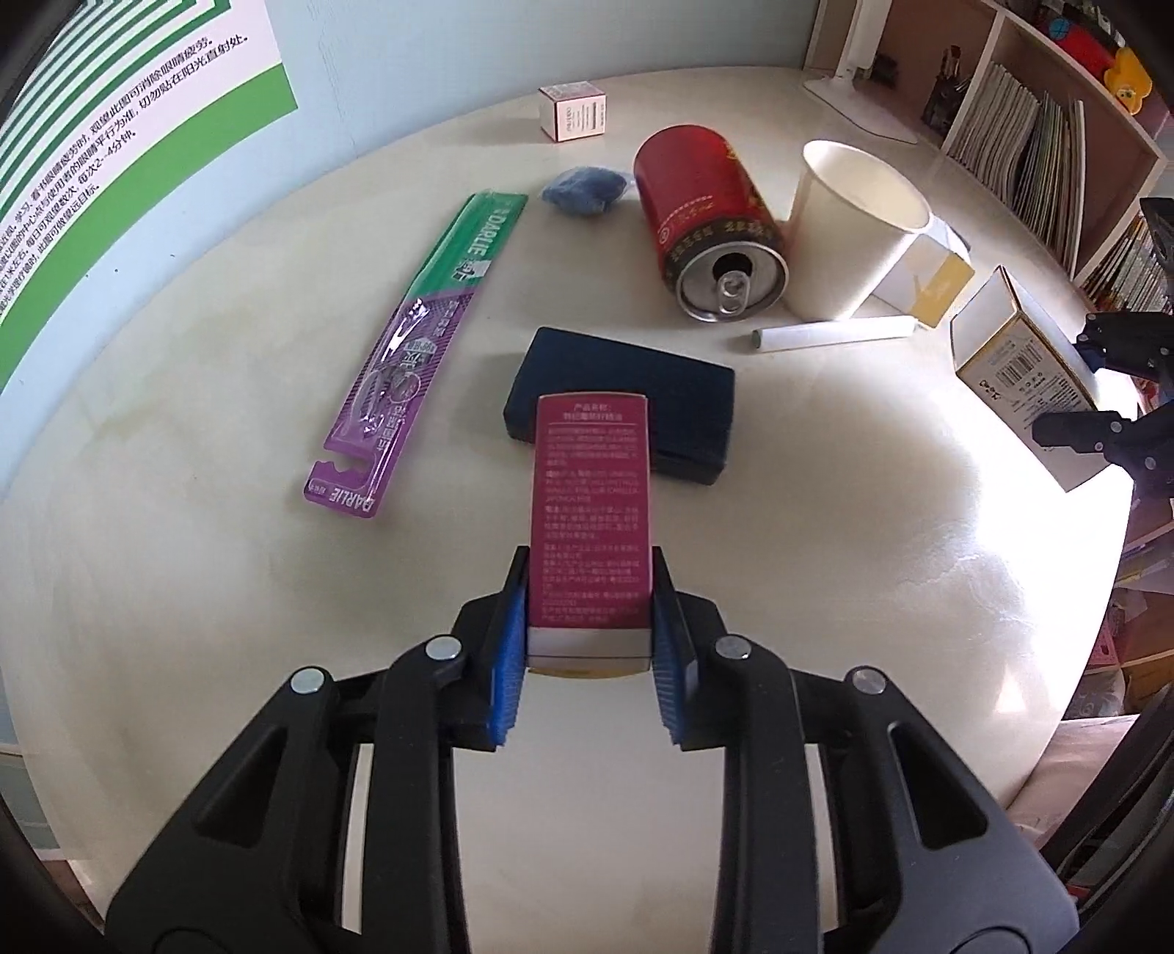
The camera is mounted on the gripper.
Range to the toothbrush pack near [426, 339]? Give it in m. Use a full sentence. Seen from the camera, the toothbrush pack near [426, 339] lies at a depth of 0.203m.
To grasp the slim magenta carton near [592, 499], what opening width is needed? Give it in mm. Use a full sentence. The estimated width of the slim magenta carton near [592, 499] is 27mm.
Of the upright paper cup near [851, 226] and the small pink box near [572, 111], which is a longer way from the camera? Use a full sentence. Of the upright paper cup near [851, 226] and the small pink box near [572, 111], the more remote from the camera is the small pink box.
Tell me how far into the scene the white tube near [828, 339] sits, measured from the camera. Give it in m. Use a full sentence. The white tube near [828, 339] appears at a camera distance of 0.211m.
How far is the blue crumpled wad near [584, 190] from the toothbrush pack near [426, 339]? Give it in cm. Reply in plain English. Straight-line distance, the blue crumpled wad near [584, 190] to the toothbrush pack near [426, 339]: 12.6cm.
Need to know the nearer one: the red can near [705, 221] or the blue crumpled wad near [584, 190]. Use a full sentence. Of the red can near [705, 221] and the blue crumpled wad near [584, 190], the lower depth value goes to the red can.
